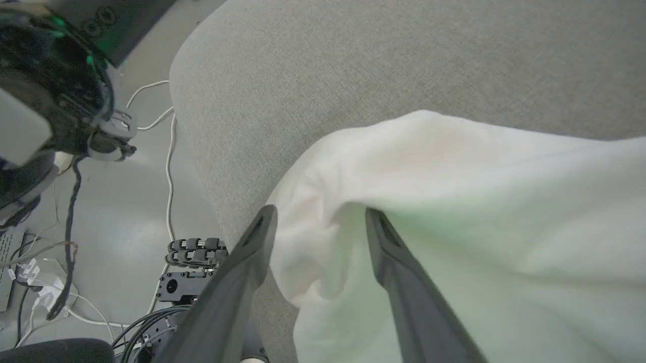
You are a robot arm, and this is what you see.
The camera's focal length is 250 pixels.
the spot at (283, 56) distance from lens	26.6 cm
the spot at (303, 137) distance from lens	21.7 cm
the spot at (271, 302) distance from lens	17.2 cm
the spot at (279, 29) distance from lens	28.8 cm
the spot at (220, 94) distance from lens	29.3 cm
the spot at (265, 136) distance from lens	23.8 cm
